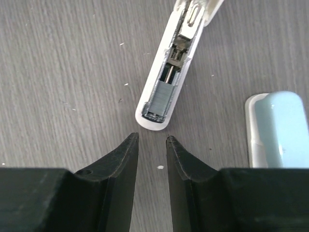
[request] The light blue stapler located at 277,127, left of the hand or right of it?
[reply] right
